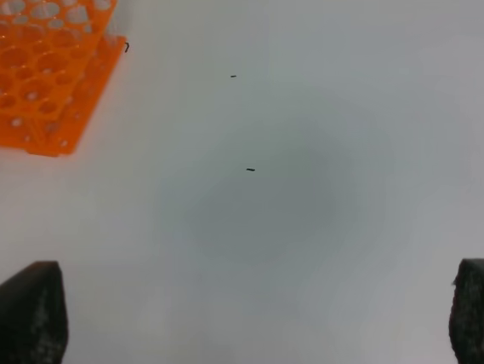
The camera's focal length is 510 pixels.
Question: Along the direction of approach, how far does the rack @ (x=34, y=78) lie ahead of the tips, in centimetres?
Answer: Looks like 37.3 centimetres.

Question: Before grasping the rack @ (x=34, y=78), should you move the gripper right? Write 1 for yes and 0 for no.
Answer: 0

